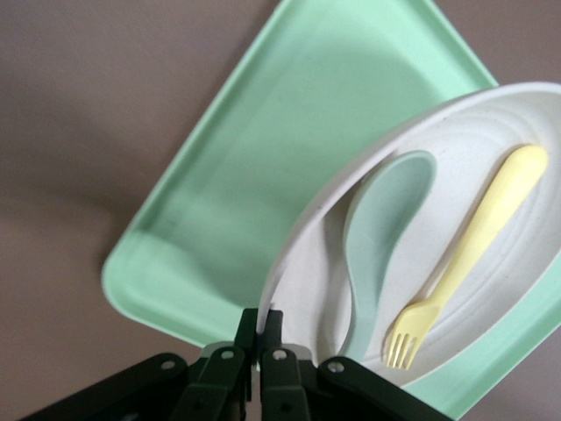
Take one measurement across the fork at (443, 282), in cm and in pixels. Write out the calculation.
Real size ≈ 15.0 cm
Opposite edges: (387, 365), (538, 146)
Size in the image = √((538 − 387)² + (365 − 146)²) = 266 px
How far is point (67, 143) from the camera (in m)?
0.187
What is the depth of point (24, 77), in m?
0.172
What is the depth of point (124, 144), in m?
0.194
